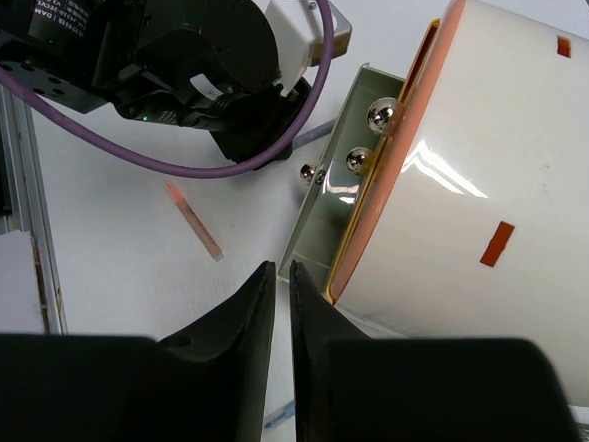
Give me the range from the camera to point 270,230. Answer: 43.7 cm
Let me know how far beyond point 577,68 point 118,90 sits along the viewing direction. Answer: 5.2 cm
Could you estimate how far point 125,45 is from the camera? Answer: 23.1 cm
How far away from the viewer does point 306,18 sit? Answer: 28.0 cm
